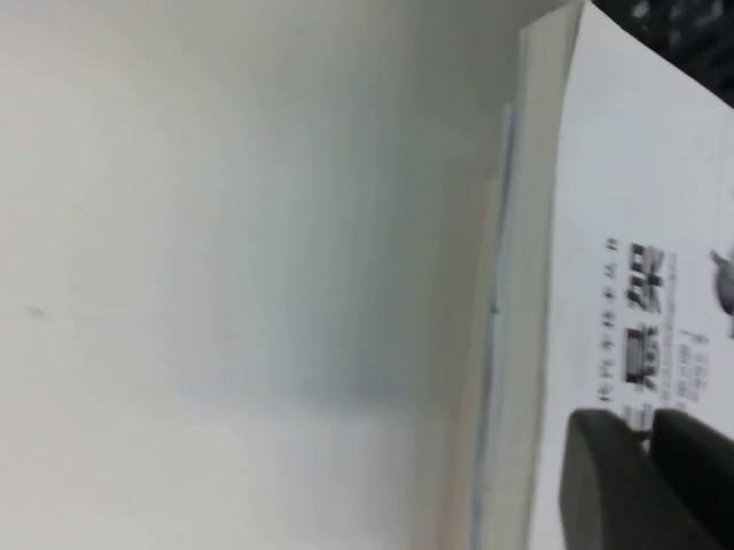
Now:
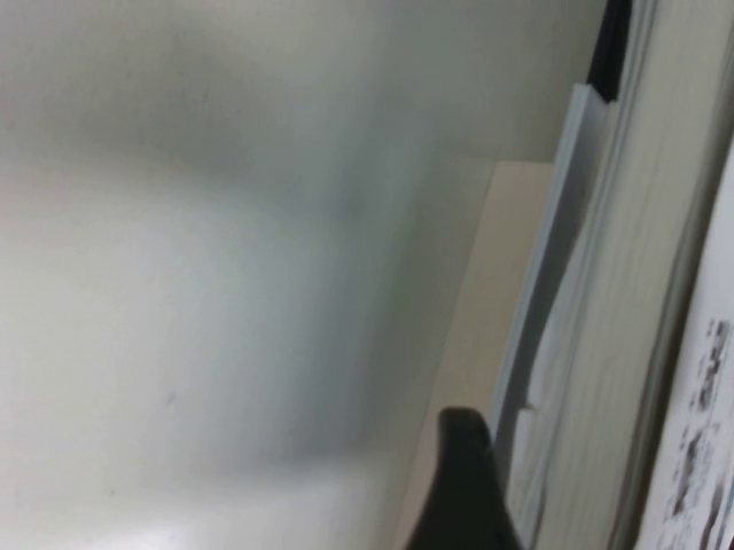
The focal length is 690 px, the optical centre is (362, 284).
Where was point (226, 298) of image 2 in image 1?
[248, 273]
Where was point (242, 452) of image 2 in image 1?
[278, 380]
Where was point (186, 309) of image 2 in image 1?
[219, 280]
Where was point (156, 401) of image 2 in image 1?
[206, 339]
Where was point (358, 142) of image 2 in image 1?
[337, 166]
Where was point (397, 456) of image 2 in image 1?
[426, 402]
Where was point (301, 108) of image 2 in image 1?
[285, 148]
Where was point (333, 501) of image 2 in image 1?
[367, 429]
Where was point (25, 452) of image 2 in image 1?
[125, 363]
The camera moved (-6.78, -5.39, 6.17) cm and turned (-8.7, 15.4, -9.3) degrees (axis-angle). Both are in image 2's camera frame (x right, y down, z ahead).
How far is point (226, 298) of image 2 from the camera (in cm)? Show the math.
Match in image 1: (248, 273)
Lens distortion: small
With the camera's turn undone = (248, 273) rotated by (8.7, -15.4, 9.3) degrees = (53, 125)
Disparity in x = 53 - 226 = -173 px
Pixels from centre = 53 - 362 = -309 px
Depth = (focal length * move right - pixels from centre * move ahead) / disparity = (690 * (-6.78) - (-309) * 6.17) / (-173) = (-4678.2 - (-1906.53)) / (-173) = -2771.67 / (-173) = 16.0 cm
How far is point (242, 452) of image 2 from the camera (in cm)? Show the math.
Match in image 1: (278, 380)
Lens distortion: small
With the camera's turn undone = (278, 380) rotated by (8.7, -15.4, 9.3) degrees = (73, 246)
Disparity in y = 246 - 452 = -206 px
Pixels from centre = 246 - 284 = -38 px
Depth = (focal length * move down - pixels from centre * move ahead) / disparity = (690 * (-5.39) - (-38) * 6.17) / (-206) = (-3719.1 - (-234.46)) / (-206) = -3484.64 / (-206) = 16.9 cm
